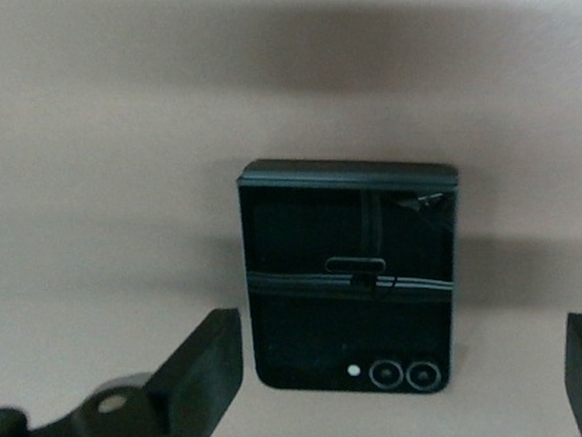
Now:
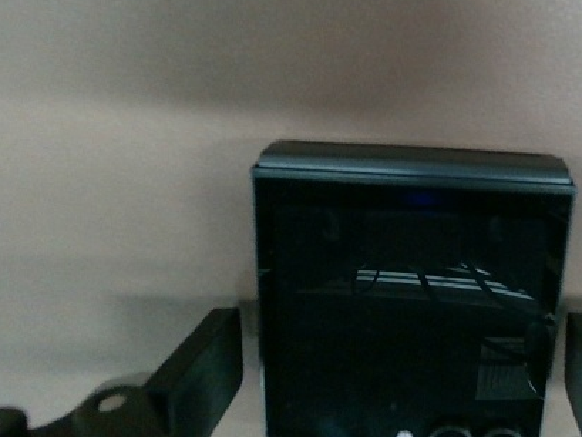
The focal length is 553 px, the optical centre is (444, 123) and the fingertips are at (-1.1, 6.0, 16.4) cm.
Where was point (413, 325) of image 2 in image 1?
[354, 285]
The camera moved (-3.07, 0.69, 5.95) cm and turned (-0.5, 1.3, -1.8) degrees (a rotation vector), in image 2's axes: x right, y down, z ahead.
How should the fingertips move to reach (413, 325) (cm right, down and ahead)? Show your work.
Match in image 1: (354, 285)
Lens distortion: small
Corrected for the turn = (354, 285) rotated by (0.5, -1.3, 1.8) degrees = (336, 277)
Disparity in x = 336 − 413 = -77 px
Pixels from centre = 336 − 444 = -108 px
Depth = (focal length × move right − pixels from centre × move ahead) / disparity = (553 × (-3.07) − (-108) × 5.95) / (-77) = (-1697.71 − (-642.6)) / (-77) = -1055.11 / (-77) = 13.7 cm
Right of the camera = (x − centre x) × depth / focal length = (413 − 444) × 13.7 / 553 = -0.8 cm
Down from the camera = (y − centre y) × depth / focal length = (325 − 123) × 13.7 / 553 = 5.0 cm
From the fingertips = (right, down, depth) − fingertips = (-0.8, 5.0, 13.7) − (-1.1, 6.0, 16.4) = (0.3, -1.0, -2.7) cm
Between the fingers? maybe
